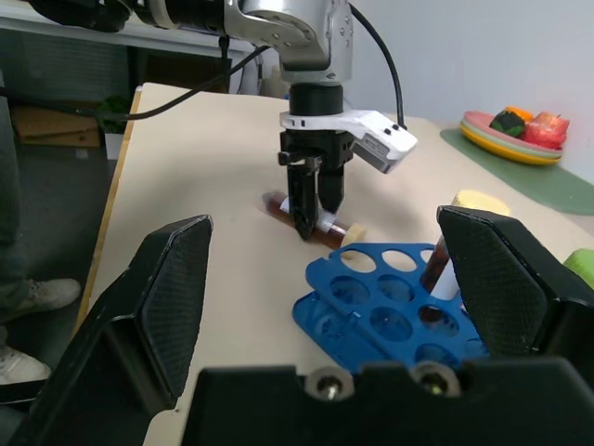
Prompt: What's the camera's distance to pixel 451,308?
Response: 24.8 cm

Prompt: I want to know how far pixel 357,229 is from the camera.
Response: 33.2 cm

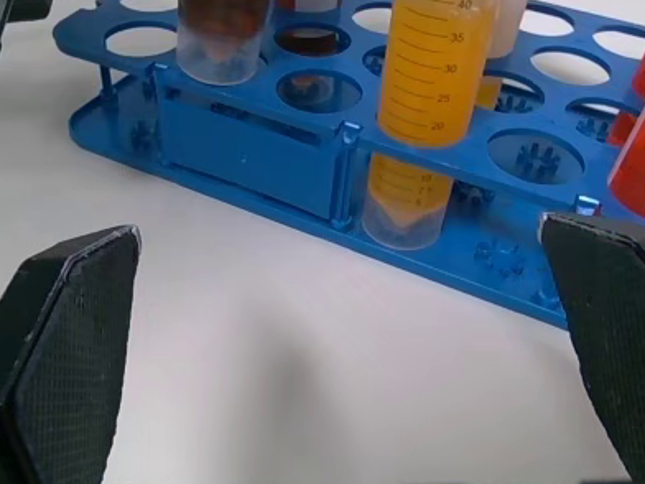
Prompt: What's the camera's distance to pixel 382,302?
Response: 20.8 cm

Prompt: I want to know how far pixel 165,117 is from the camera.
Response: 21.9 cm

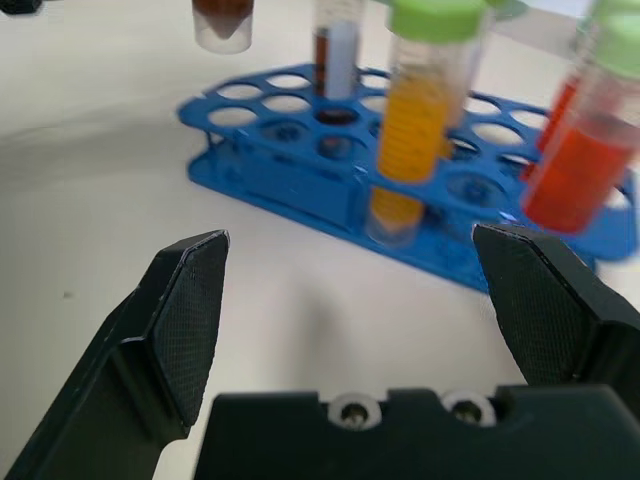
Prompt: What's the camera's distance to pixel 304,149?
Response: 20.7 cm

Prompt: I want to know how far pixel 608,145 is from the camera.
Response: 14.4 cm

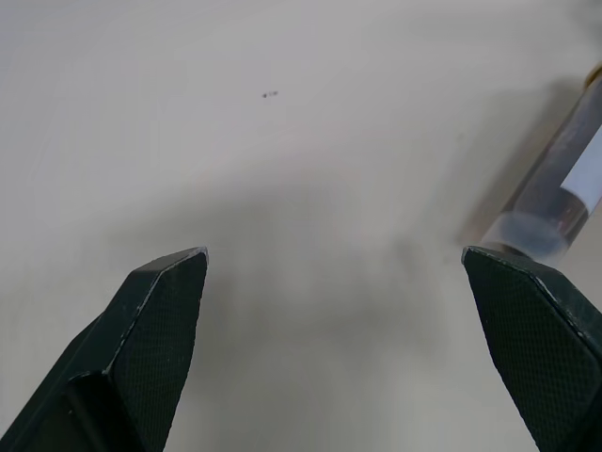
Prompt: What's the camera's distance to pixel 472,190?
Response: 17.1 cm

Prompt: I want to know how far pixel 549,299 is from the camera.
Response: 6.7 cm

